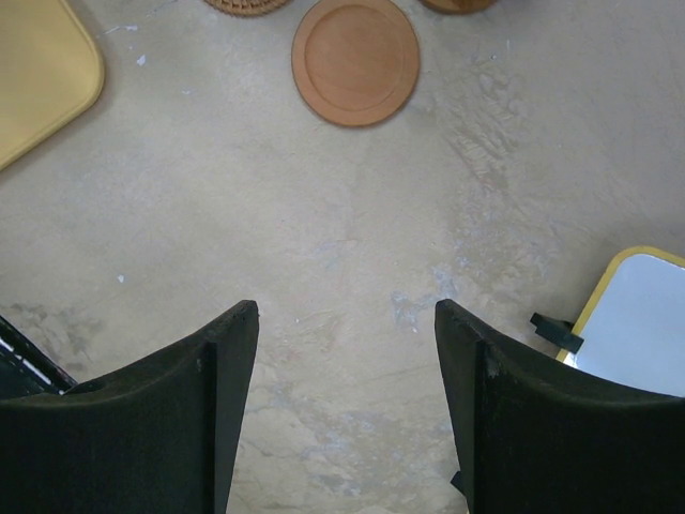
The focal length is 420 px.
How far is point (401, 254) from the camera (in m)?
0.329
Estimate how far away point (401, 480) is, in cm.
37.1
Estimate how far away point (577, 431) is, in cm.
5.7
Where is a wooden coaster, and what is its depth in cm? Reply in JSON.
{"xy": [355, 47], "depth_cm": 29.2}
